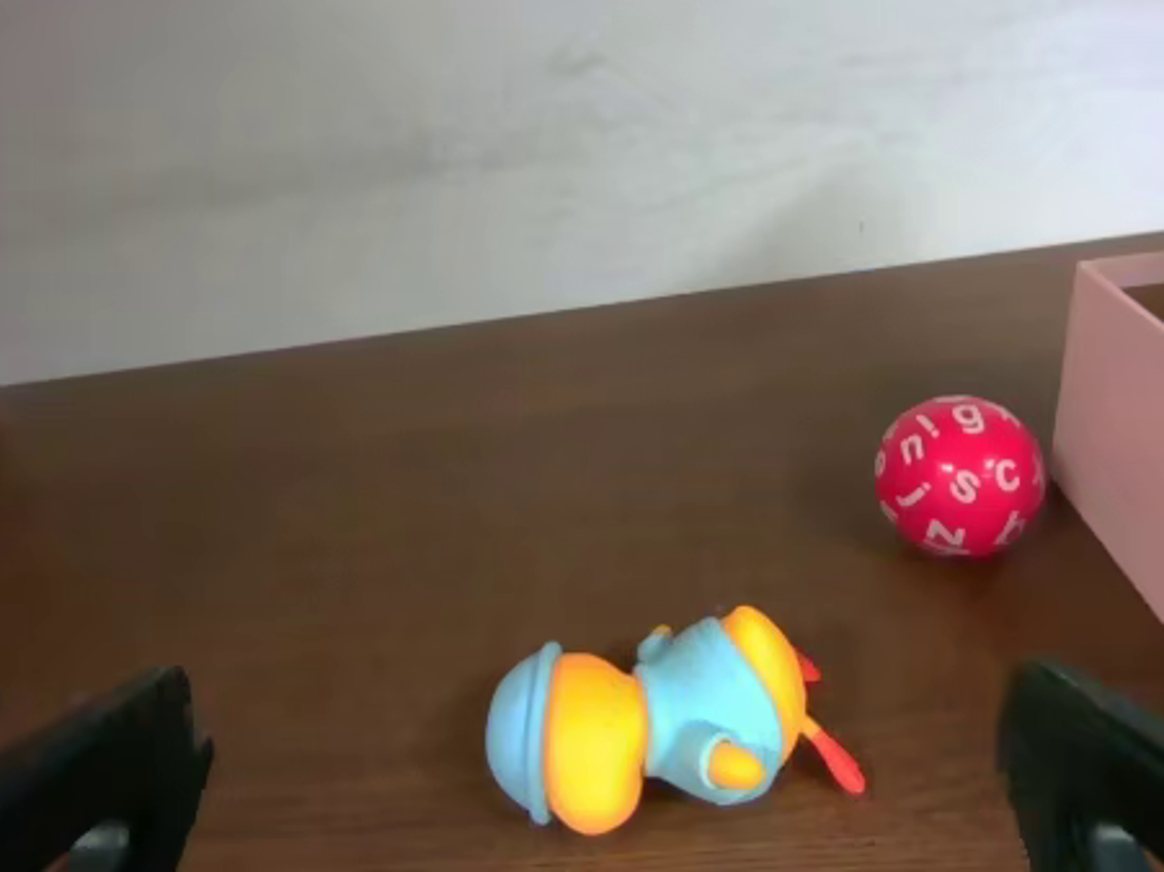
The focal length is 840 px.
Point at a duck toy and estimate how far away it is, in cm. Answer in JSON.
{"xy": [659, 721], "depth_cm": 25.2}
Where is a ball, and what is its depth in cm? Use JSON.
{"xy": [961, 475], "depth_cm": 31.7}
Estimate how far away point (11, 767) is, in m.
0.069
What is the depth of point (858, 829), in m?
0.252
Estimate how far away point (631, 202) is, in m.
0.595
